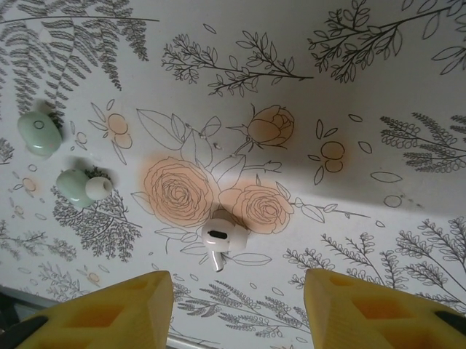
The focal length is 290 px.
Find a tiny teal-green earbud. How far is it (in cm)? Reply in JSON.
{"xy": [39, 132], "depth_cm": 13.5}
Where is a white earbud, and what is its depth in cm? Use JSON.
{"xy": [222, 236], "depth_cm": 12.9}
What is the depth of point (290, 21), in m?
0.098
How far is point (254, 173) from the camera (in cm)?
12.5
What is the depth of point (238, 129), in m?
0.119
